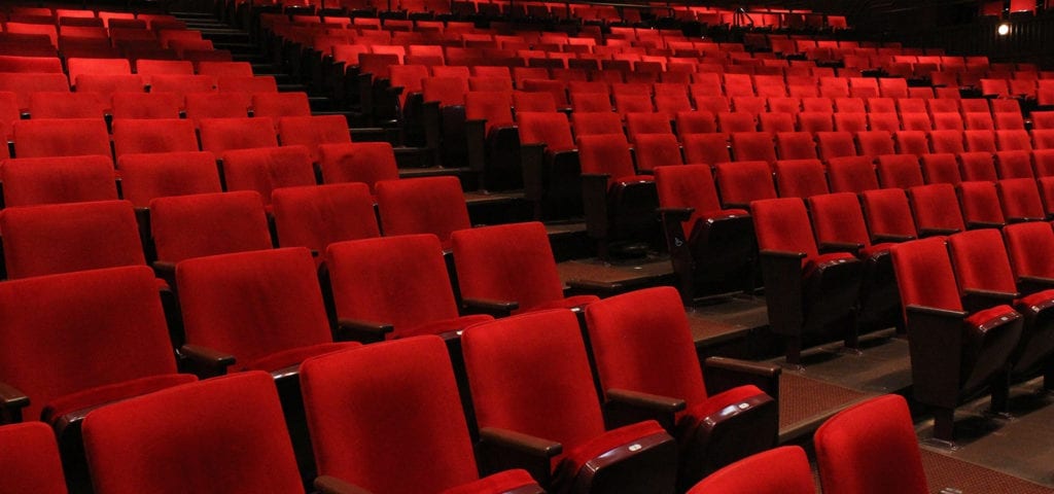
Input: Is the camera more than 2m away from the red upholstered seat back at x=533, y=377? Write 1 for yes and 0 for no.
Output: 1
Input: Determine whether the spot at pixel x=746, y=346 is positioned at a distance of less than 3m from the camera. Write 1 for yes and 0 for no.
Output: 0
Input: How far into the scene is the red seat cushion at x=111, y=395, counting from the camera? [m]
Output: 3.84m from the camera.
